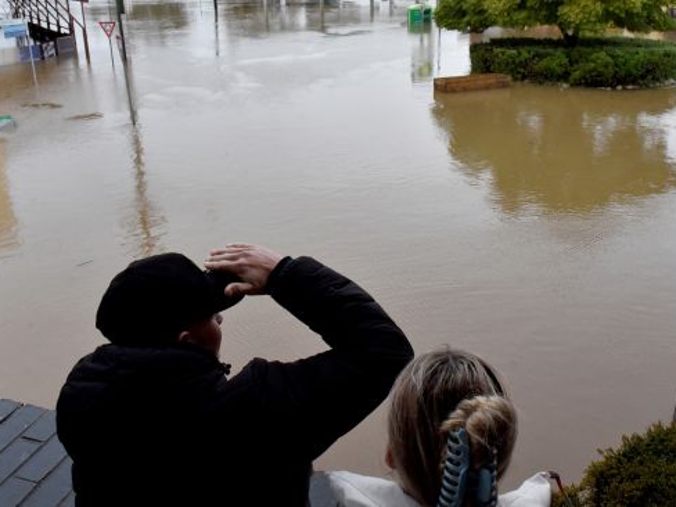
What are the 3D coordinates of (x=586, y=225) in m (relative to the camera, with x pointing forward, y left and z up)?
(9.05, -2.99, 0.34)

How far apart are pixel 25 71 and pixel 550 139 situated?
16.2 m

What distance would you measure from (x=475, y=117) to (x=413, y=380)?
14.1 m

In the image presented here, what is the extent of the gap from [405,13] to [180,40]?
1487 cm

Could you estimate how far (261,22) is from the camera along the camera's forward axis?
115 ft

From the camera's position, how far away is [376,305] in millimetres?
1921

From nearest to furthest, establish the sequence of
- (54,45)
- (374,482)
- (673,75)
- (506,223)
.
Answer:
(374,482)
(506,223)
(673,75)
(54,45)

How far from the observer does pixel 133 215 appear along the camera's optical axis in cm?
976

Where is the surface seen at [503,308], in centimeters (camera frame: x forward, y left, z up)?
(694, -152, -50)

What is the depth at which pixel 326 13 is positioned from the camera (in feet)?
130

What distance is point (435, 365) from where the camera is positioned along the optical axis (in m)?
1.73

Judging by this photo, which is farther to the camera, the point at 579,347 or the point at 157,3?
the point at 157,3

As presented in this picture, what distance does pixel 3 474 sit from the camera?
342 cm

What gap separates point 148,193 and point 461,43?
19508 millimetres

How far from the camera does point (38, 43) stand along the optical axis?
2549 centimetres

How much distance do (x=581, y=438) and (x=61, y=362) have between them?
4091 mm

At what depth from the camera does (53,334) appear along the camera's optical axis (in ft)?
22.2

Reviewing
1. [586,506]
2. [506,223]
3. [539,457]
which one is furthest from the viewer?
[506,223]

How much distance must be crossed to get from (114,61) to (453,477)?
77.3 feet

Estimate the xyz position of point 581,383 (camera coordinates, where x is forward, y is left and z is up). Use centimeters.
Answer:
(570, -184, -98)

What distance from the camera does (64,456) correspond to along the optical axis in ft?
11.6

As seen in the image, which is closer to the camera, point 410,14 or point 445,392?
point 445,392

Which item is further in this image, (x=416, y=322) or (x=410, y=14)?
(x=410, y=14)
